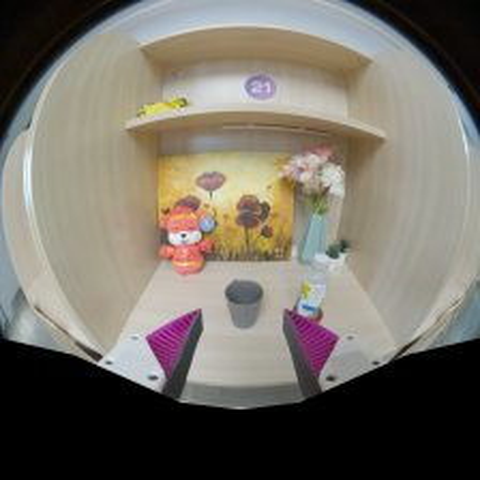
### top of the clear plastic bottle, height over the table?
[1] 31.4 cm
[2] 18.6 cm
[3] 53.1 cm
2

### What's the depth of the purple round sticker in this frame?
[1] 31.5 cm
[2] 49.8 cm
2

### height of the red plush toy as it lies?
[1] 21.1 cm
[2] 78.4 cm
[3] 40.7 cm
1

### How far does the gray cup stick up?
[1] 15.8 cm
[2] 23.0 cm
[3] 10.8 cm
3

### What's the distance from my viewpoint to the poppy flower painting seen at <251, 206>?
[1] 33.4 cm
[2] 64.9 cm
2

